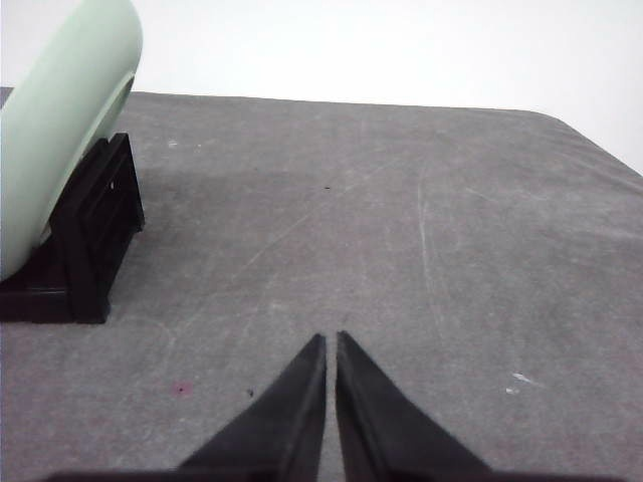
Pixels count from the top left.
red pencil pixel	Not in view
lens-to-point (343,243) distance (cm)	37
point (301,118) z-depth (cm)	62
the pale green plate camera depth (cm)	21
